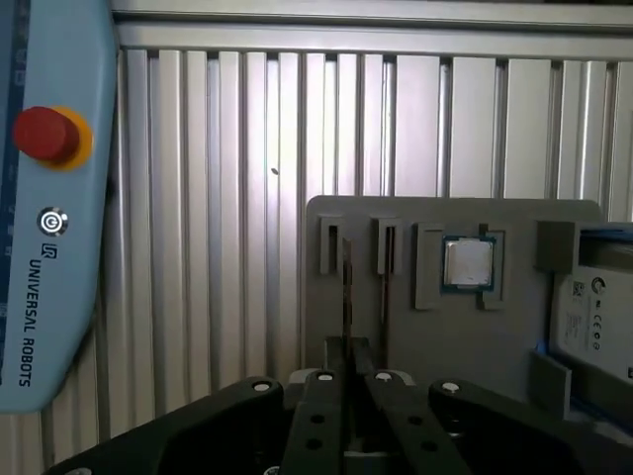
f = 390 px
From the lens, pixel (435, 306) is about 264 millimetres away.
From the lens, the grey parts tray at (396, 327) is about 272 millimetres away.
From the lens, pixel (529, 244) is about 271 millimetres away.
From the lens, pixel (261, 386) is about 107 millimetres away.
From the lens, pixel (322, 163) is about 269 millimetres away.
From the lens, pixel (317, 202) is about 264 millimetres away.
